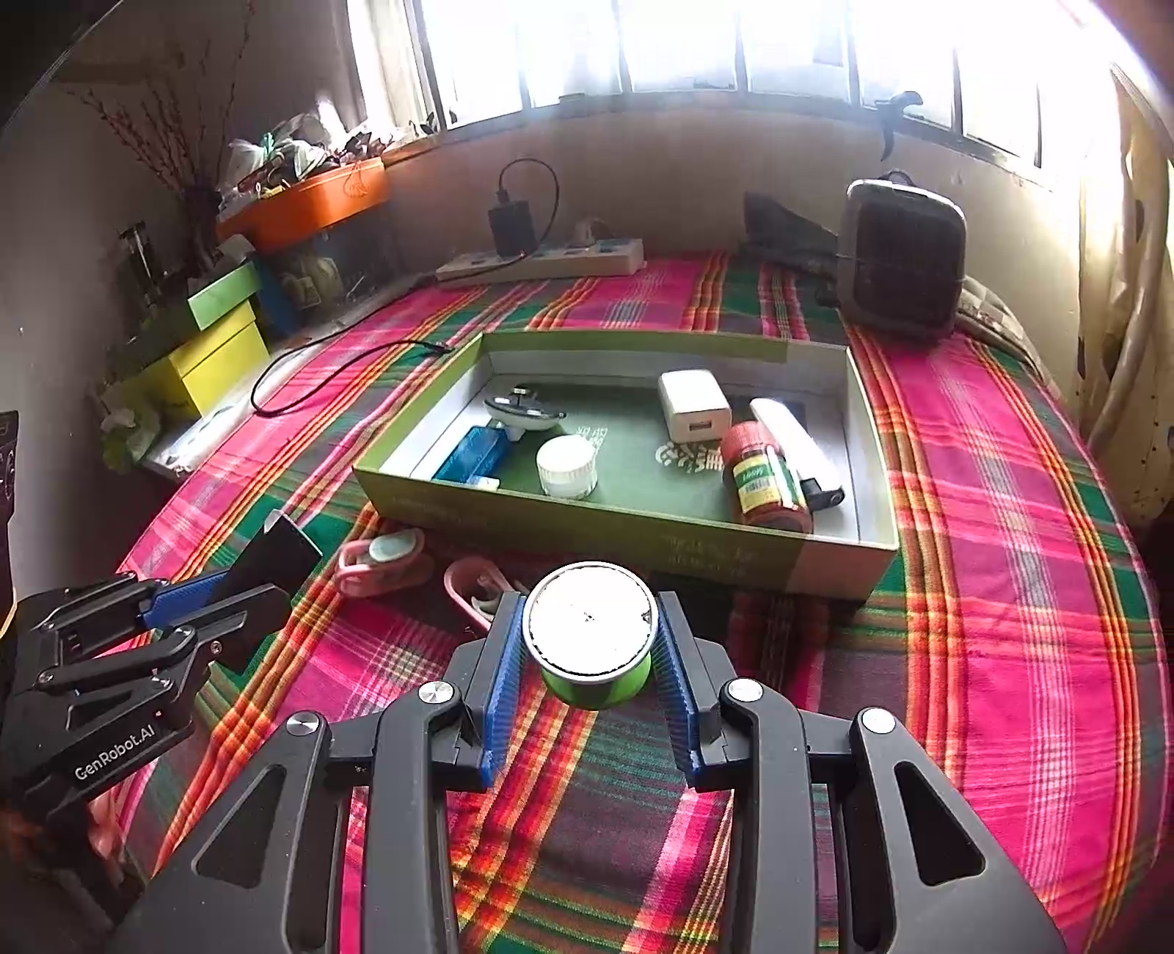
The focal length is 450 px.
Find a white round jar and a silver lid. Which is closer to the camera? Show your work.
White round jar: pixel (567, 464), depth ≈ 20.5 cm
Silver lid: pixel (591, 624), depth ≈ 10.8 cm
Compare the depths: 10.8 < 20.5
Closer to the camera: silver lid
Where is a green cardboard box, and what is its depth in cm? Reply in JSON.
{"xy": [837, 562], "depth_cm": 14.4}
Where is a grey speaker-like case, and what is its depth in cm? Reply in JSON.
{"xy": [899, 257], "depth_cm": 26.2}
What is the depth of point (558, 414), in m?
0.246
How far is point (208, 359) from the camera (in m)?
0.395
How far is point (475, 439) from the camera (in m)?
0.237
